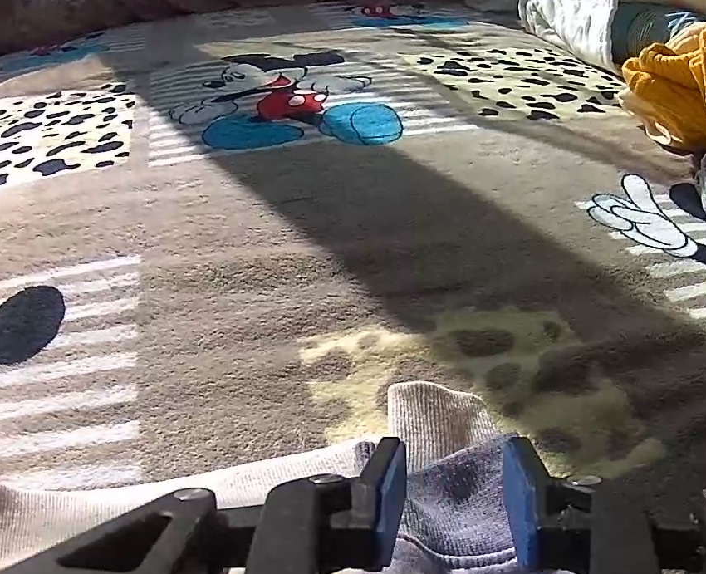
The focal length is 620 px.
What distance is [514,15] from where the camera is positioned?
1.05 metres

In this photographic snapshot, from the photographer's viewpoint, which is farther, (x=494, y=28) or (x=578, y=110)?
(x=494, y=28)

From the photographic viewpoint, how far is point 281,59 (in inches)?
29.73

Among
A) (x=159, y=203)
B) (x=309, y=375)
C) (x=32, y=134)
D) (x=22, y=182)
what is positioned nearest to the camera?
(x=309, y=375)

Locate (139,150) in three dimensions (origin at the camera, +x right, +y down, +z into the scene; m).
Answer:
(-0.193, -0.120, 0.523)

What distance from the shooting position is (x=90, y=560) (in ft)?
0.24

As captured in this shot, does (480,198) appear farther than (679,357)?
Yes

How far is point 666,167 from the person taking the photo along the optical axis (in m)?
0.50

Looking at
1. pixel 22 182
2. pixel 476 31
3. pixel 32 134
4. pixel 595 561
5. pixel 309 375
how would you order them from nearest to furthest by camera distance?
pixel 595 561 → pixel 309 375 → pixel 22 182 → pixel 32 134 → pixel 476 31

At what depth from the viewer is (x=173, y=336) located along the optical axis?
31.0 cm

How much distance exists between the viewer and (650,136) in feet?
1.82

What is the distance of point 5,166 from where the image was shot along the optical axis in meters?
0.52

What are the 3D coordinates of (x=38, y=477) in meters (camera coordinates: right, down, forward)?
(-0.139, 0.079, 0.234)

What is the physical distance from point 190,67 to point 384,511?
0.75 meters

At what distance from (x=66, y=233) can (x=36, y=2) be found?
0.88m

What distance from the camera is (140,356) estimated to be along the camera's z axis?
298 millimetres

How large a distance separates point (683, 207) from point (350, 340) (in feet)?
1.00

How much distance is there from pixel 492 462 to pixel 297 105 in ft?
1.56

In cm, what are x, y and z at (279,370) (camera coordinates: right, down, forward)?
(-3.5, 3.9, 29.2)

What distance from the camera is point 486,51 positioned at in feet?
2.69

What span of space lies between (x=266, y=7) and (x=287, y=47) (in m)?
0.34

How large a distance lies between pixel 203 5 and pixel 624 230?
3.198 feet

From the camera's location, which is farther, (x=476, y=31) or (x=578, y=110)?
(x=476, y=31)
